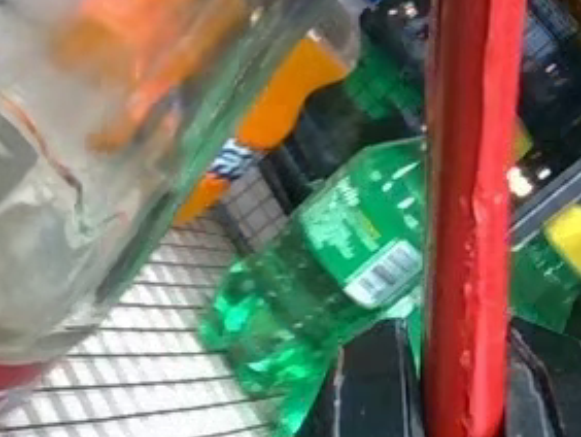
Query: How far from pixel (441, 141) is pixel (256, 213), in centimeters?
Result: Around 43.7 cm, point to point.
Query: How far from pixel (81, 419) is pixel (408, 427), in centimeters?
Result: Around 22.9 cm, point to point.
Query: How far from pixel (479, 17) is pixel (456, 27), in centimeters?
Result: Around 0.2 cm, point to point.
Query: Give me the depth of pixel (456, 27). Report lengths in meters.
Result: Roughly 0.069 m.
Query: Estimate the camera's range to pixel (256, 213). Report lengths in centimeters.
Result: The depth is 50.6 cm.
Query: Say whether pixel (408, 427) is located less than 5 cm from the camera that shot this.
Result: no
